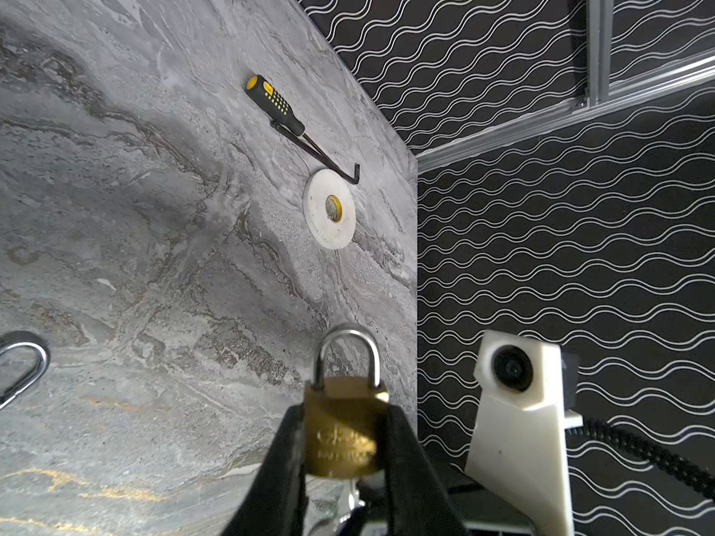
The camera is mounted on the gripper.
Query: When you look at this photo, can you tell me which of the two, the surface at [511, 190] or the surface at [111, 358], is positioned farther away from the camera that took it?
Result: the surface at [511, 190]
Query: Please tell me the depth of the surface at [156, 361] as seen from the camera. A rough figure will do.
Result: ~0.26m
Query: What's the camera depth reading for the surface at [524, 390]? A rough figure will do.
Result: ~0.15m
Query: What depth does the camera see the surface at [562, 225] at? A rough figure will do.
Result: ~0.62m
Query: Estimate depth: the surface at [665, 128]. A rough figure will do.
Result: ~0.56m
